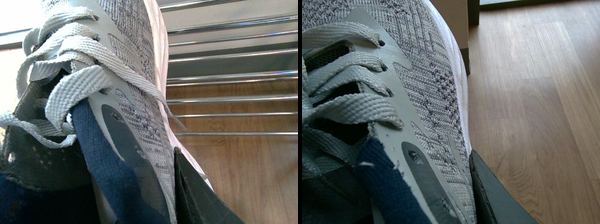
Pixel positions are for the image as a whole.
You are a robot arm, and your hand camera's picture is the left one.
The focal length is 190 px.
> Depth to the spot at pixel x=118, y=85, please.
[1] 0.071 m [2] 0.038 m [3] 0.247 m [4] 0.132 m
1
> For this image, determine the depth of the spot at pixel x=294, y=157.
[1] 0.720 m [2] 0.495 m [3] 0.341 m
2
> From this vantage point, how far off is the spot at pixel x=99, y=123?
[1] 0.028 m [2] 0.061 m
2
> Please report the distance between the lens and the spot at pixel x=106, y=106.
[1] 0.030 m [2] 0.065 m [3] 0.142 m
2
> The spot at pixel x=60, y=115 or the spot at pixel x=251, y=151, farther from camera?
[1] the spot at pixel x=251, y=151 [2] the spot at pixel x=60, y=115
1
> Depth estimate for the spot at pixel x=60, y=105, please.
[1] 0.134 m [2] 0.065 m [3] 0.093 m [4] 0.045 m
2
